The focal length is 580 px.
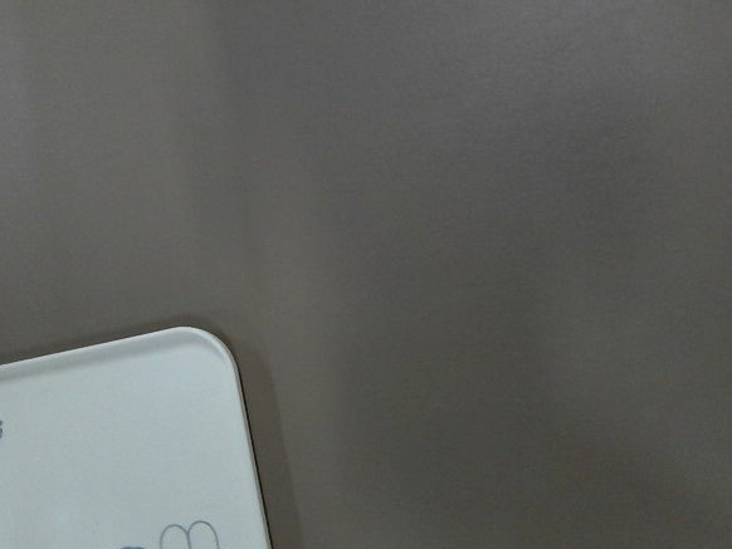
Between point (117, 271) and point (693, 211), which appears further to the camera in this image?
point (117, 271)

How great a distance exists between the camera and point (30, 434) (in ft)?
1.301

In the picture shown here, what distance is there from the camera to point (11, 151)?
408mm

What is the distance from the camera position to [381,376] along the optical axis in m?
0.338

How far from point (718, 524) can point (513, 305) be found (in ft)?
0.479

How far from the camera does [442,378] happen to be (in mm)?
329

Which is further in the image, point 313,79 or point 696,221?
point 313,79

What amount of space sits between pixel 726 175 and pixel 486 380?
0.522 feet

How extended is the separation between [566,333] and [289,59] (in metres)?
0.228

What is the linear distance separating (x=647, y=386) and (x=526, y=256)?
0.089m

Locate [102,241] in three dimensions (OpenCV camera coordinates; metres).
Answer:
(-0.177, -0.022, 0.388)

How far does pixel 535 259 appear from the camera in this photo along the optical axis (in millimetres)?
316

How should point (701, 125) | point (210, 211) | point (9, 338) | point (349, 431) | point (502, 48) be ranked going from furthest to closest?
1. point (9, 338)
2. point (210, 211)
3. point (349, 431)
4. point (502, 48)
5. point (701, 125)

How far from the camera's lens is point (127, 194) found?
0.383 metres

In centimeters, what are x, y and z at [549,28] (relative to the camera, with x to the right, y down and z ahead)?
(9.9, -13.3, 31.5)

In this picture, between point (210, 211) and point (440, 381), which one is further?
point (210, 211)

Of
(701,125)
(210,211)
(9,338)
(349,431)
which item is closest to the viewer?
(701,125)

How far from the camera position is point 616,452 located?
305 mm

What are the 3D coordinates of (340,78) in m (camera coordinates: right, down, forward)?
(-0.015, -0.117, 0.345)

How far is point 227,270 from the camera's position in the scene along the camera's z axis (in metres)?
0.364

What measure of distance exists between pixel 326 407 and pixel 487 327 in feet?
0.348

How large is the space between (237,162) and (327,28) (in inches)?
3.86

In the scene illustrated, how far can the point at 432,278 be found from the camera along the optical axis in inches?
13.02
